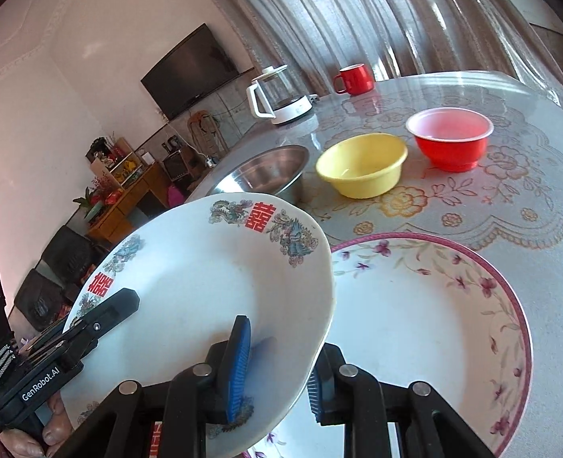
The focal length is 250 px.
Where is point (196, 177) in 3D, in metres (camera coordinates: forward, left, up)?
(2.459, 0.889, 0.555)

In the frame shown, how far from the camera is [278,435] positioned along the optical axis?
0.408 ft

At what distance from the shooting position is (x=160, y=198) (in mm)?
2777

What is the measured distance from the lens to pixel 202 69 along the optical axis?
1.813 m

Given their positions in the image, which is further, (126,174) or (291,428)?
(126,174)

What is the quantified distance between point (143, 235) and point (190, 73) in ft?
7.691

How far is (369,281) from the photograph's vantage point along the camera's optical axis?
19.1cm

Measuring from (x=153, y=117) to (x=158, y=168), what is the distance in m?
0.680

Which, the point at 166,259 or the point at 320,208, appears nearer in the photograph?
the point at 166,259

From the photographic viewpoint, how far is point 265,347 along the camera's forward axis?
0.108 metres

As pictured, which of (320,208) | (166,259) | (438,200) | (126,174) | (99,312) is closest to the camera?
(99,312)

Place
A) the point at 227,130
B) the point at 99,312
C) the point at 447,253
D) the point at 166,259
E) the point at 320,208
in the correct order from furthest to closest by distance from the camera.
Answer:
1. the point at 227,130
2. the point at 320,208
3. the point at 166,259
4. the point at 447,253
5. the point at 99,312

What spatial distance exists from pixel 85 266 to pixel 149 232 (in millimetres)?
2765

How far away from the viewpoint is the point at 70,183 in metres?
2.173

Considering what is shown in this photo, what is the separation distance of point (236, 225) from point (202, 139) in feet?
8.064

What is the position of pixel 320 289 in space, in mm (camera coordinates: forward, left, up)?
(106, -17, -27)

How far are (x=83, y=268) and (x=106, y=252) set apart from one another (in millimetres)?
346

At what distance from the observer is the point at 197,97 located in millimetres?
2048

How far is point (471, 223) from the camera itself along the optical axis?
0.184 metres

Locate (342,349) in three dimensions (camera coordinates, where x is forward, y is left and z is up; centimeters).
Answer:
(16.0, -4.5, -8.6)

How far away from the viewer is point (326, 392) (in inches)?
2.59

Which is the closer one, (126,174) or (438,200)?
(438,200)

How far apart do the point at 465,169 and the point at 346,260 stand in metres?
0.195
